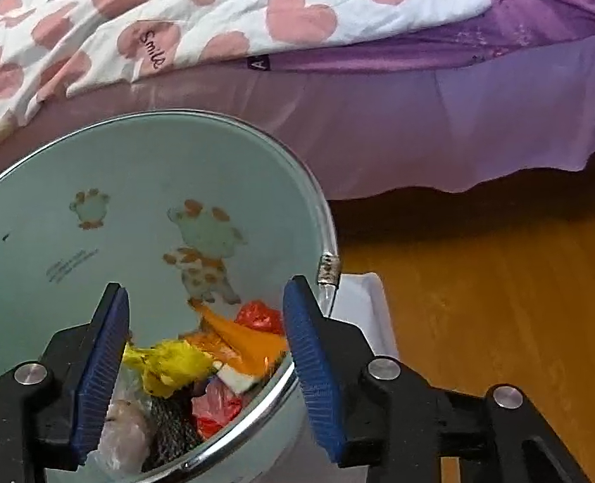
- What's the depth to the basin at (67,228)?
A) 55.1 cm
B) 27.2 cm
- B) 27.2 cm
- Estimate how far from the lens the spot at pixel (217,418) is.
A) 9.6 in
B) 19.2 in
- A) 9.6 in
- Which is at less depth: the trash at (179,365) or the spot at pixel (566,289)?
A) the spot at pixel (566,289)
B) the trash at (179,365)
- B) the trash at (179,365)
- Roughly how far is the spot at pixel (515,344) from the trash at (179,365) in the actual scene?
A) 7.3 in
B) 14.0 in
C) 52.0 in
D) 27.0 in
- D) 27.0 in
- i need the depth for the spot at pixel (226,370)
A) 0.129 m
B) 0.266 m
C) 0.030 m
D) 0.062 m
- B) 0.266 m
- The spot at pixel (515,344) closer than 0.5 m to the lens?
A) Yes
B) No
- B) No
